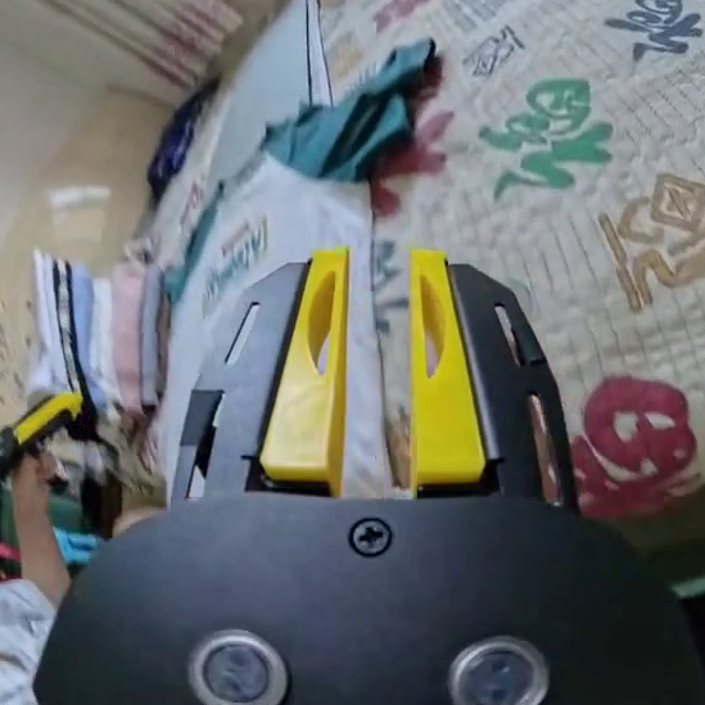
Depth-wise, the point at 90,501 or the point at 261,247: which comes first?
The point at 261,247.

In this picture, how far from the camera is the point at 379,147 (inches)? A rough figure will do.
13 inches.

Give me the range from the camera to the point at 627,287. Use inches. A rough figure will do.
7 inches.

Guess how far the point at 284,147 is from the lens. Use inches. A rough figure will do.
20 inches.

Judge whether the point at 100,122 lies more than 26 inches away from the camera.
Yes.

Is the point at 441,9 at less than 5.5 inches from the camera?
No.

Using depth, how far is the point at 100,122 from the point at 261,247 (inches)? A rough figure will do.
74 inches.

